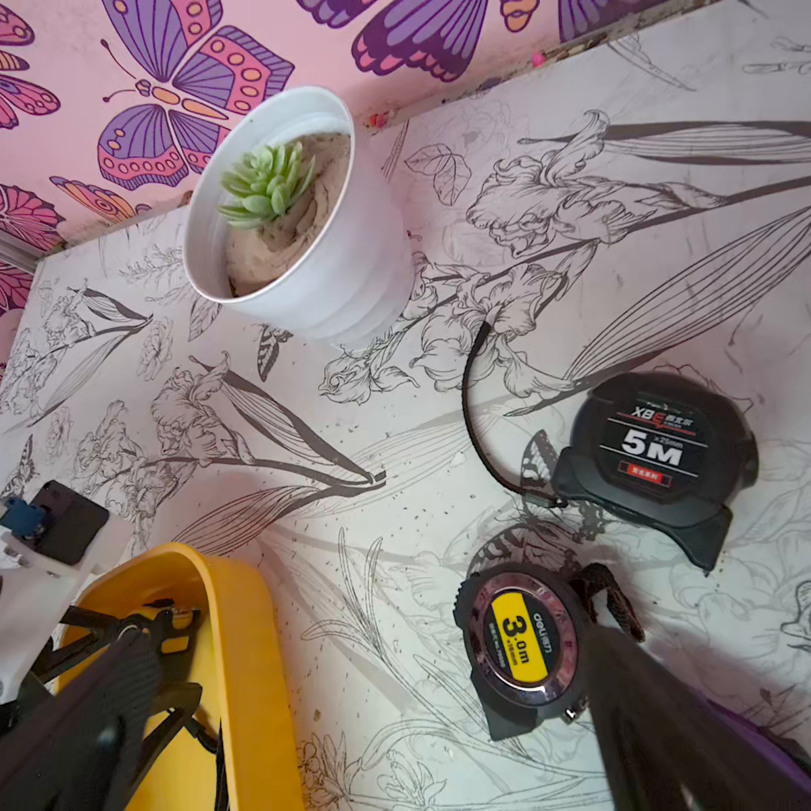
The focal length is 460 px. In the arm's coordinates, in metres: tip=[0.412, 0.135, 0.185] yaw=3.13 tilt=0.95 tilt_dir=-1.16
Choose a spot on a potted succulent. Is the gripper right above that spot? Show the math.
Potted succulent: pixel (337, 257)
Where the gripper would land: (523, 620)
Gap right in the image ~ -0.062 m
Gap up in the image ~ 0.162 m
Image right, in the arm's axes = (cos(yaw), sin(yaw)) = (cos(3.13), sin(3.13)) = (-1.000, 0.012)
Image up, in the arm's axes = (-sin(yaw), cos(yaw)) = (-0.012, -1.000)
Move = gap right * image right + gap up * image up = -0.062 * (-1.000, 0.012) + 0.162 * (-0.012, -1.000) = (0.060, -0.163) m
Goal = tip + move = (0.412, 0.135) + (0.060, -0.163) = (0.472, -0.028) m
Distance to move = sqrt(0.060**2 + (-0.163)**2) = 0.174 m
Lined up (within 0.02 m)? 0.174 >= 0.02, so no
